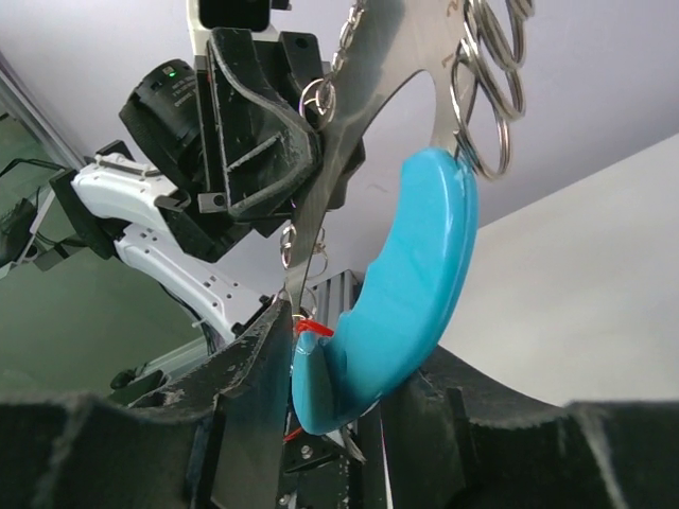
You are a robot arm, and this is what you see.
[request] Between the spot at pixel (504, 269) and the spot at pixel (3, 348), which is nearer the lens?
[reply] Should be the spot at pixel (504, 269).
[request] how far past the spot at pixel (643, 357) is the spot at pixel (561, 161), depth-wise
Measure in cm.
[reply] That's about 33.8 cm.
[request] Distance of the spot at pixel (456, 366) from the lens (cm)?
[reply] It's 9.0 cm away.
